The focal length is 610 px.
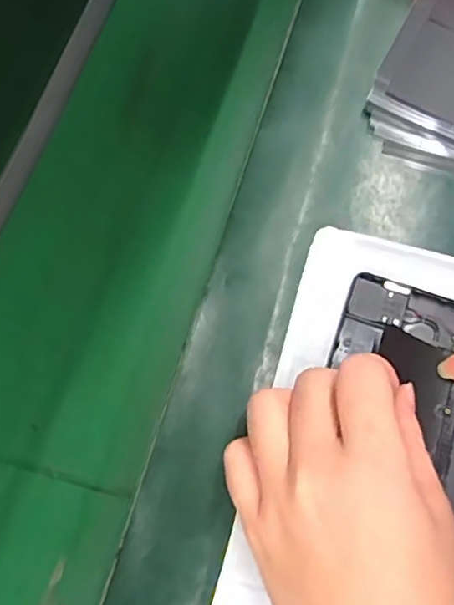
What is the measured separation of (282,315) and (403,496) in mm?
120

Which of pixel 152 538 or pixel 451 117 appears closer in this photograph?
pixel 152 538

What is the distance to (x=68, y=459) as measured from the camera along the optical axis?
0.309 metres

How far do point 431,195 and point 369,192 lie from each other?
0.118ft

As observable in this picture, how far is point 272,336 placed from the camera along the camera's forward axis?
1.031ft

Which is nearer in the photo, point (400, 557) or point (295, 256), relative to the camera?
point (400, 557)

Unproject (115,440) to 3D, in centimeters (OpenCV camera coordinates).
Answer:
(-5.3, 6.5, 30.9)

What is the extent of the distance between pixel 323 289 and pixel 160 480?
123 mm

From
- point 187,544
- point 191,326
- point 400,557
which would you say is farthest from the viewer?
point 191,326

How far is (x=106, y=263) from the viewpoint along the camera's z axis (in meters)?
0.356

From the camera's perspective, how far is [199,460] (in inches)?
11.82

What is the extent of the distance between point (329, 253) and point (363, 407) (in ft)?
0.364

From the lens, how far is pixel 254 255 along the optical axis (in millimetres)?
330

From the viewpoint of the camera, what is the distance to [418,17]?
0.365m

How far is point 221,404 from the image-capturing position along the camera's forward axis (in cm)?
30.6

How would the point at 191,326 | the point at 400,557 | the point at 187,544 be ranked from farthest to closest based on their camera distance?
the point at 191,326
the point at 187,544
the point at 400,557

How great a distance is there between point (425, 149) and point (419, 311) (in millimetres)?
103

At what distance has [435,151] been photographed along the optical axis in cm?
34.8

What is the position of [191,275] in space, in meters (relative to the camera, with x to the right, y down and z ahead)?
(-0.018, -0.015, 0.327)

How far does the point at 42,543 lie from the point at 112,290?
12.5 centimetres

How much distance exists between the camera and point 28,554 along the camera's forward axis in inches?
11.87

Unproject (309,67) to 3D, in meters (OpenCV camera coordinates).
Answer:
(0.052, -0.150, 0.370)
